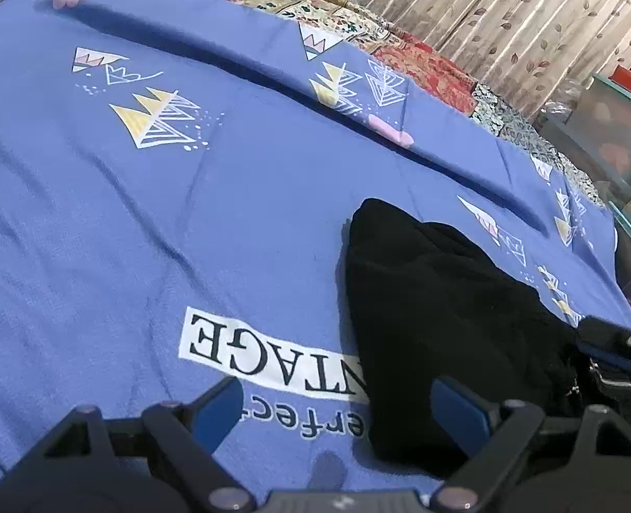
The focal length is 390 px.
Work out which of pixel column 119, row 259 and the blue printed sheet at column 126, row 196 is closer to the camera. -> In the comparison between pixel column 119, row 259 and the blue printed sheet at column 126, row 196, the closer to the camera is pixel column 119, row 259.
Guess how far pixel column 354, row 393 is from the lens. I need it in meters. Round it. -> The range from the camera to pixel column 354, row 393 is 0.25 meters.
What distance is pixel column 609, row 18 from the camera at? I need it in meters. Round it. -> Pixel column 609, row 18 is at a depth of 1.07 meters.
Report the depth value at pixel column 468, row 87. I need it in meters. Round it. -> In this image, the depth of pixel column 468, row 87 is roughly 0.93 meters.
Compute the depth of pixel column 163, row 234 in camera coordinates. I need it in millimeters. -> From the lens, pixel column 163, row 234 is about 260 millimeters away.
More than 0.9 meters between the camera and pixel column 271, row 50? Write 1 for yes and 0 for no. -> 0
